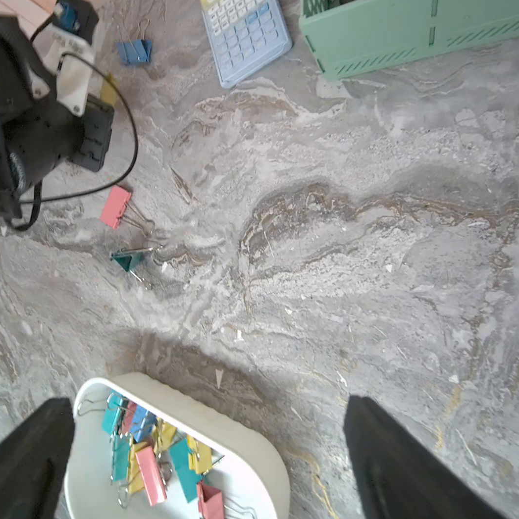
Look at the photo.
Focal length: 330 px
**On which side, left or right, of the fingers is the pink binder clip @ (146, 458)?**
Left.

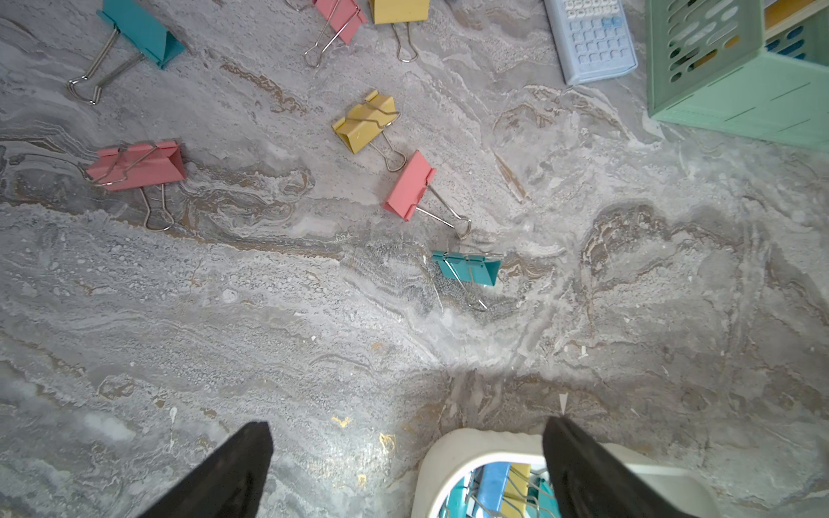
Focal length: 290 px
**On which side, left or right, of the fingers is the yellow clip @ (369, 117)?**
Left.

